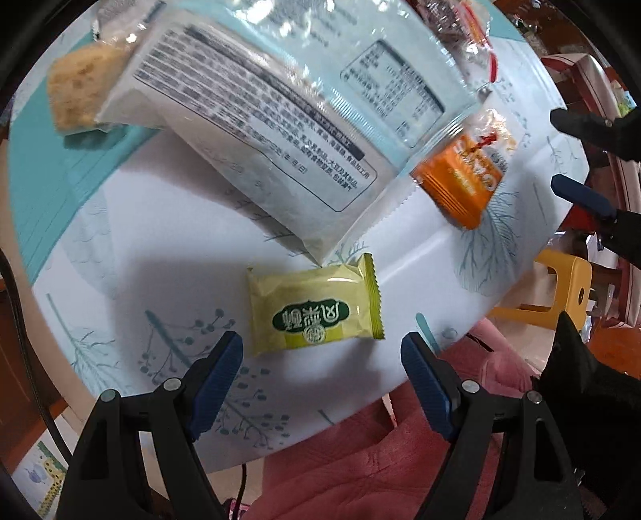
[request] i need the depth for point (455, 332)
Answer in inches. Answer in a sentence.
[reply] The photo places point (455, 332) at a depth of 6.3 inches.
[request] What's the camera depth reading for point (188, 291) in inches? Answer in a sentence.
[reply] The estimated depth of point (188, 291) from the camera is 5.0 inches.
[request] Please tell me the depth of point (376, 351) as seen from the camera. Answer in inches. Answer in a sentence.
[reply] The photo places point (376, 351) at a depth of 5.9 inches.
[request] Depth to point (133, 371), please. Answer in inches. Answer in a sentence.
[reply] From the lens, point (133, 371) is about 5.0 inches away.
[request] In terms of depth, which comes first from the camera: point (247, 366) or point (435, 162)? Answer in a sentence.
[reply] Of point (435, 162) and point (247, 366), the one nearer the lens is point (435, 162).
